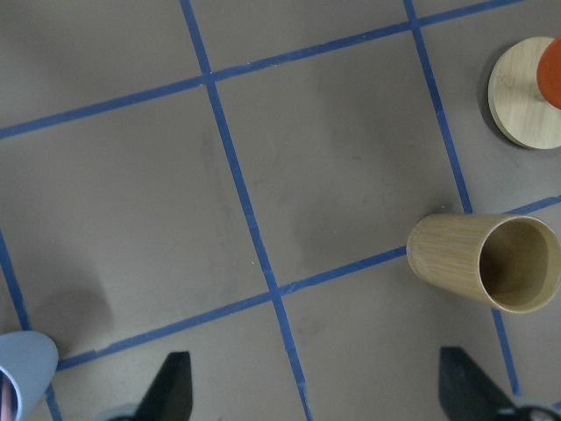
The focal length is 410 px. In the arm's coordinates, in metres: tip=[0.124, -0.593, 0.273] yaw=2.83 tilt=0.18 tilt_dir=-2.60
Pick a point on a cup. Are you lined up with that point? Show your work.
Cup: at (500, 260)
Spot straight below the gripper: (263, 272)
Offset right in the image ≈ 0.232 m
Offset up in the image ≈ 0.010 m
Image right, in the arm's axes = (cos(yaw), sin(yaw)) = (cos(2.83), sin(2.83)) = (-0.952, 0.307)
Image up, in the arm's axes = (-sin(yaw), cos(yaw)) = (-0.307, -0.952)
Move = offset right · image right + offset up · image up = 0.232 · (-0.952, 0.307) + 0.010 · (-0.307, -0.952) = (-0.224, 0.062) m
Goal = tip + move = (0.124, -0.593) + (-0.224, 0.062) = (-0.100, -0.531) m
Distance to move = √((-0.224)² + 0.062²) = 0.232 m
Lined up (within 0.02 m)? 0.232 ≥ 0.02, so no
